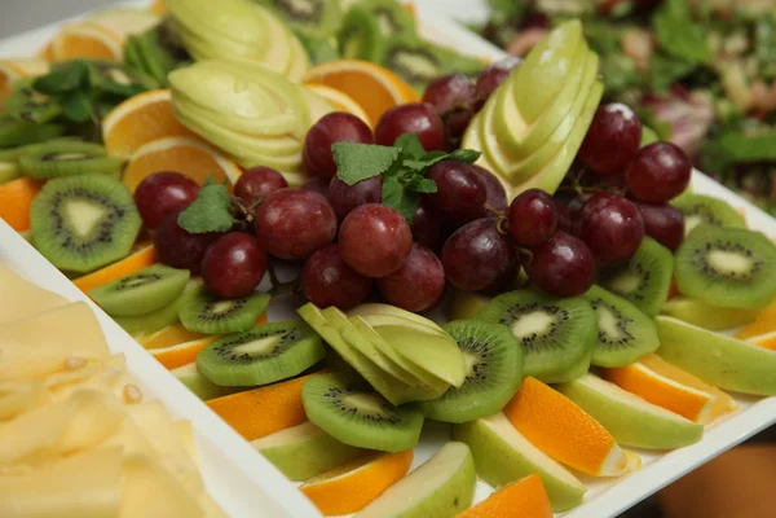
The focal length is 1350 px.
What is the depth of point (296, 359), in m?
0.493
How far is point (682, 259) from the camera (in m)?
0.565
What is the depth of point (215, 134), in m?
0.560
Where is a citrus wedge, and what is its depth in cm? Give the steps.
Position in the image: (671, 389)
Opposite edges: (602, 369), (732, 409)
Apparent size = √((732 - 602)² + (409 - 369)²) = 136 px
Real size ≈ 5.2 cm
Depth = focal length · real size / apparent size = 1350 · 5.2 / 136 = 51.6 cm
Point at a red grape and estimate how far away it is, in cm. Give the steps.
Position in the image: (295, 223)
Opposite edges: (256, 228), (335, 218)
Apparent size = √((335 - 256)² + (228 - 218)²) = 80 px
Real size ≈ 3.0 cm
Depth = focal length · real size / apparent size = 1350 · 3.0 / 80 = 50.6 cm
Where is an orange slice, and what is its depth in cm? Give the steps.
Position in the image: (564, 430)
Opposite edges: (515, 395), (625, 472)
Apparent size = √((625 - 515)² + (472 - 395)²) = 134 px
Real size ≈ 4.8 cm
Depth = focal length · real size / apparent size = 1350 · 4.8 / 134 = 48.4 cm
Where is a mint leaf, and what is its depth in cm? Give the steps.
Position in the image: (362, 161)
Opposite edges: (335, 162), (398, 157)
Apparent size = √((398 - 335)² + (162 - 157)²) = 63 px
Real size ≈ 2.4 cm
Depth = focal length · real size / apparent size = 1350 · 2.4 / 63 = 51.4 cm
